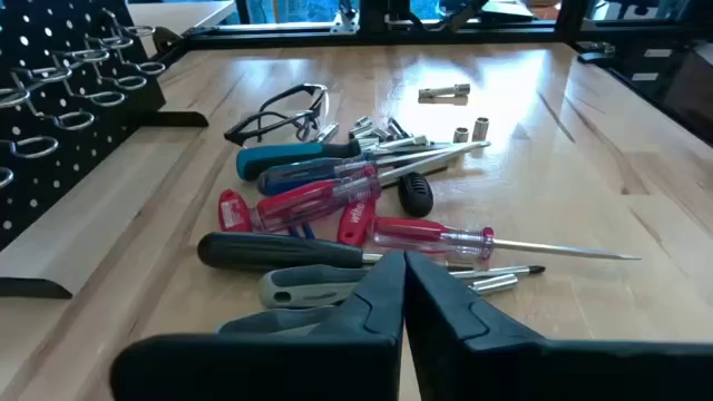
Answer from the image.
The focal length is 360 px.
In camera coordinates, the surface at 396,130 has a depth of 42.1 cm.
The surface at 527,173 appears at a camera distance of 36.0 cm.
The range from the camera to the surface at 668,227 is 29.8 cm.
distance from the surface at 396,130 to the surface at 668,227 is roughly 27.0 cm
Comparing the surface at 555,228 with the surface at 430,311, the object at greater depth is the surface at 555,228.
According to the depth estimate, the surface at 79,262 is 28.5 cm from the camera.
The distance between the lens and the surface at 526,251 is 27.4 cm.
